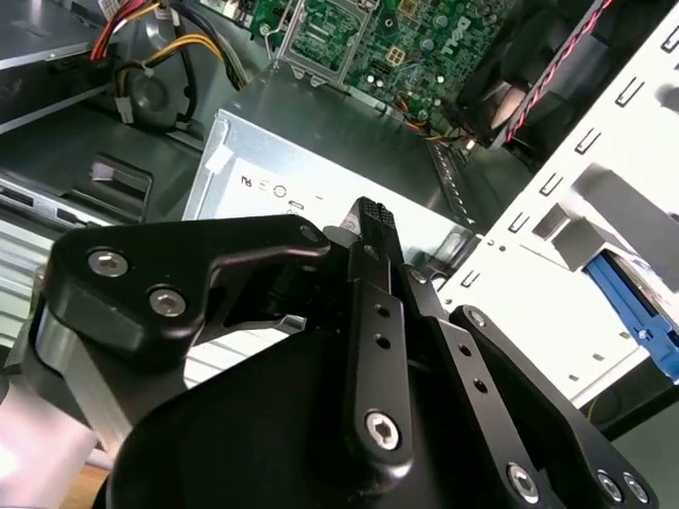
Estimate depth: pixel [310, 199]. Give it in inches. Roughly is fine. 8 inches
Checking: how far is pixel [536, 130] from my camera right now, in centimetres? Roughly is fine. 19 centimetres
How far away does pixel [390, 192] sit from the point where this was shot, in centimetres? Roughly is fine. 21 centimetres
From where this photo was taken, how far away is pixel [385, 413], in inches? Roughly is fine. 3 inches
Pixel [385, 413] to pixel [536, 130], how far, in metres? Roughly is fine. 0.17 metres
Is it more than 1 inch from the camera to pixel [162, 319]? yes
